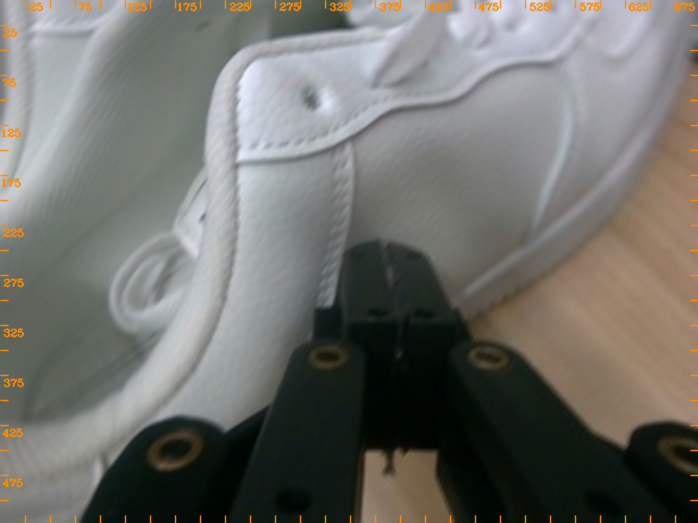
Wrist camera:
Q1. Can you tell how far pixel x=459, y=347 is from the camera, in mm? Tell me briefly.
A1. The depth is 78 millimeters.

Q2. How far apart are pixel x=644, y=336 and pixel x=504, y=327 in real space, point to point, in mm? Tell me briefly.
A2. That's roughly 43 millimeters.

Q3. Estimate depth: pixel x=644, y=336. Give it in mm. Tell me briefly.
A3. Maybe 154 millimeters.

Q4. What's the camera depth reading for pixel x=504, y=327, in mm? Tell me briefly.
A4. I'd say 161 millimeters.

